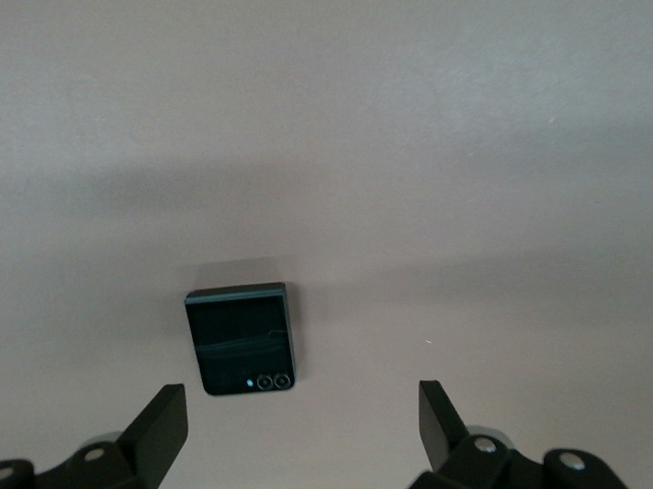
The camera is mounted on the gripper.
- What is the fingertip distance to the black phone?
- Something like 13.1 centimeters.
